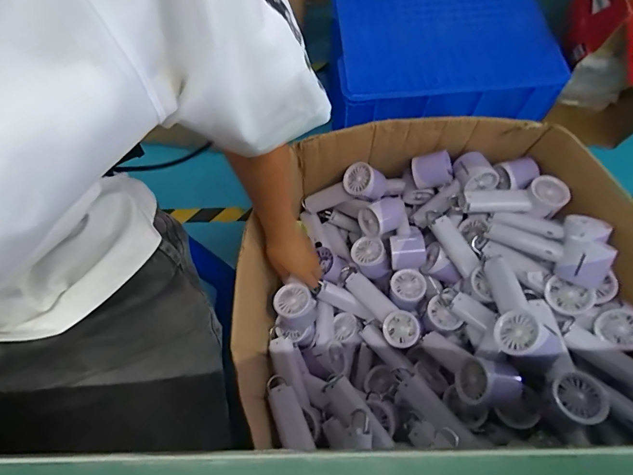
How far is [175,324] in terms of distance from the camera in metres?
0.401

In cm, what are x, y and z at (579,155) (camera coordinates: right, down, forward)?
(41.4, -12.8, 59.3)

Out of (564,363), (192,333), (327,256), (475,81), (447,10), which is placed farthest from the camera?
(447,10)

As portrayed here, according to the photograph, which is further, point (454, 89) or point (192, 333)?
point (454, 89)

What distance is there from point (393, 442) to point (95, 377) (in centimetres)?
39.8

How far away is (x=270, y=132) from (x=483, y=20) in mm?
856

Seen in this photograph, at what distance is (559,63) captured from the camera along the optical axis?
2.807 ft

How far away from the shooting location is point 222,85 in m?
0.252

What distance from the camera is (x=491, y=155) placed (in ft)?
2.237

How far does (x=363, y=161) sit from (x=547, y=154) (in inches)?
12.44

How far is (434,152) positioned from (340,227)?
9.86 inches

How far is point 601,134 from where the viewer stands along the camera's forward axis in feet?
3.651

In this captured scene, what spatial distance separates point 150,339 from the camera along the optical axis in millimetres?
383

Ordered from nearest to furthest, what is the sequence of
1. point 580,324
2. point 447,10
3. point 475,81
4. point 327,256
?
point 580,324
point 327,256
point 475,81
point 447,10

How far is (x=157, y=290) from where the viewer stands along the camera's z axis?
377mm

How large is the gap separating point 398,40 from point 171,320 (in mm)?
866

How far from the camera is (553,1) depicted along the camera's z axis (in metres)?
1.050

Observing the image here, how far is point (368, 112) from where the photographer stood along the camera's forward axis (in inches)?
34.11

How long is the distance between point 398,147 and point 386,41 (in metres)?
0.421

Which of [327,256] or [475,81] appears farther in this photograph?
[475,81]

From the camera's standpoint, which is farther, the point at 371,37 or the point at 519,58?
the point at 371,37

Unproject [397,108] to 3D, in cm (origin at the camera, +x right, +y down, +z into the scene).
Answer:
(18.6, -29.6, 86.3)

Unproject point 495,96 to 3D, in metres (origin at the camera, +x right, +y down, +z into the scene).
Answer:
(0.400, -0.316, 0.843)
